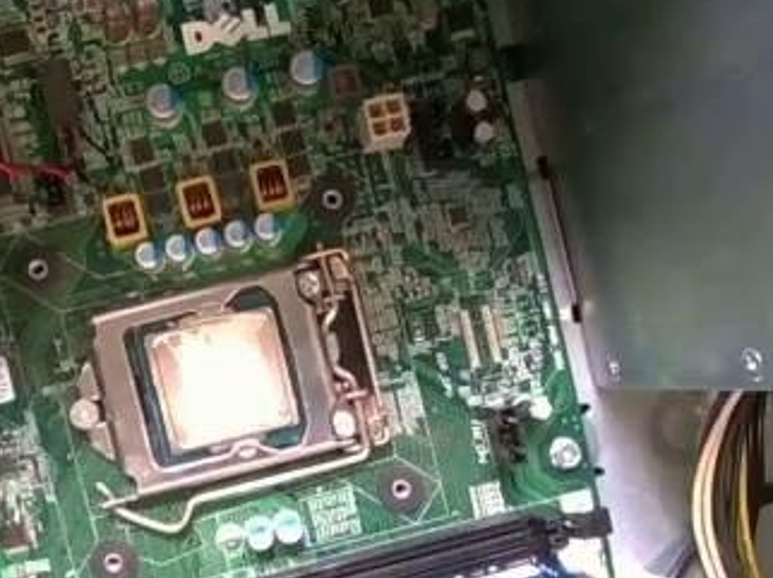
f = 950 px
the CPU socket at pixel x=229, y=382 end-to-end length - 74 mm.
the CPU socket at pixel x=229, y=382 width (real) - 51 mm.
distance camera to the motherboard at pixel x=118, y=226 - 230 mm.
